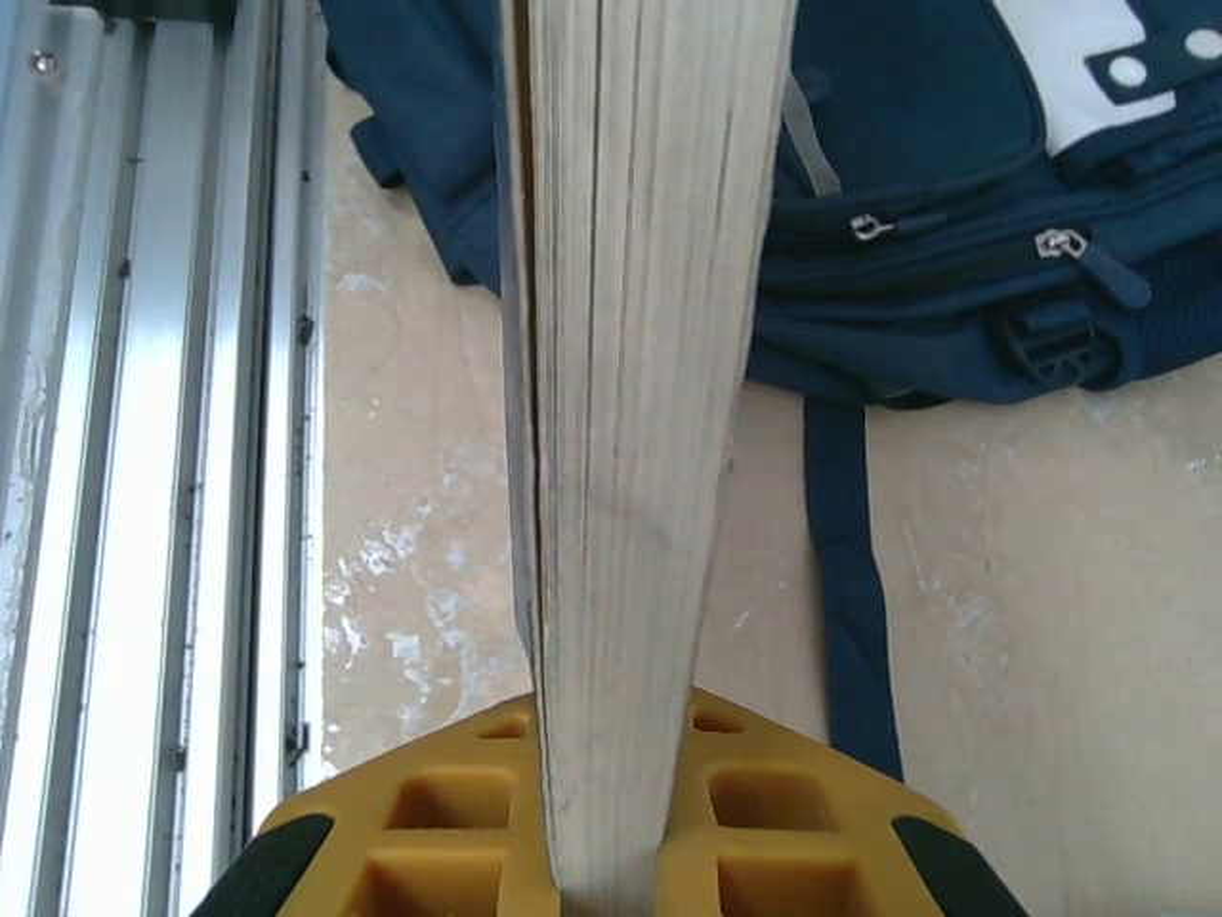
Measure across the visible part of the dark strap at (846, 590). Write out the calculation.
Actual size ≈ 2.4 cm
Opposite edges: (820, 593), (883, 587)
Size in pixels = sqrt((883 - 820)^2 + (593 - 587)^2) = 63 px
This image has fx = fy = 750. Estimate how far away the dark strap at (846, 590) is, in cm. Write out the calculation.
Distance = focal length * actual size / size in pixels = 750 * 2.4 / 63 = 28.6 cm
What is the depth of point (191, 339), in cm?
26.7
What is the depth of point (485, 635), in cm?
24.9
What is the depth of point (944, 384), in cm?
27.2
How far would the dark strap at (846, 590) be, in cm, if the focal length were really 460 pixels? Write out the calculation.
Distance = focal length * actual size / size in pixels = 460 * 2.4 / 63 = 17.5 cm
